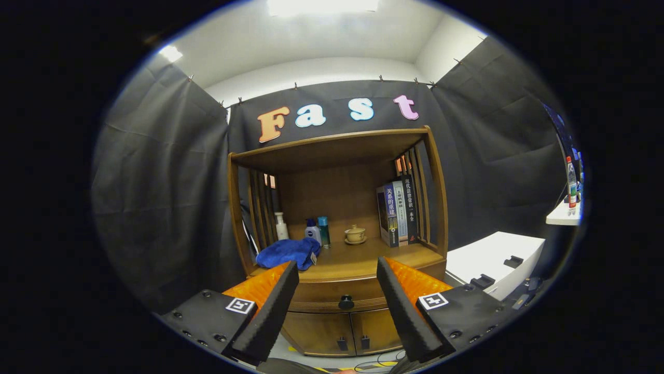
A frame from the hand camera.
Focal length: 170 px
I wonder if the wooden cabinet near [336, 207] is further away from the camera than the blue cloth near [288, 252]. Return a boolean.
True
camera to the white bottle near [280, 226] distance pls
Somewhere near 0.658 m.
How far back from the lens is the countertop near [358, 259]?
Depth: 0.493 m.
